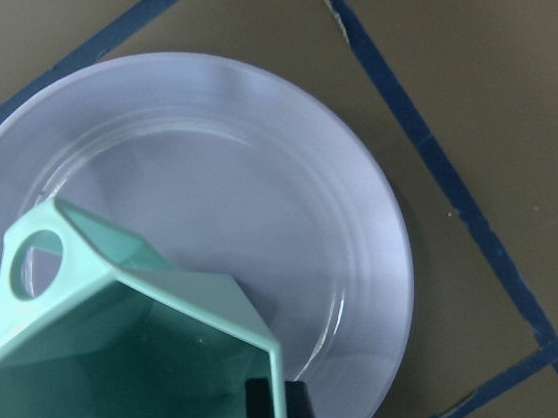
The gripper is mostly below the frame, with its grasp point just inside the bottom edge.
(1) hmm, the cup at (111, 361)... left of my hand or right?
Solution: Left
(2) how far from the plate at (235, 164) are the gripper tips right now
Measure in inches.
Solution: 4.4 in
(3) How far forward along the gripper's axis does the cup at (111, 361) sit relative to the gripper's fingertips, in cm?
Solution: 5.6 cm
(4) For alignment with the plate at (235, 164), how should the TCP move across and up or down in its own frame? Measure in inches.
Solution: 0.5 in left, 3.3 in up
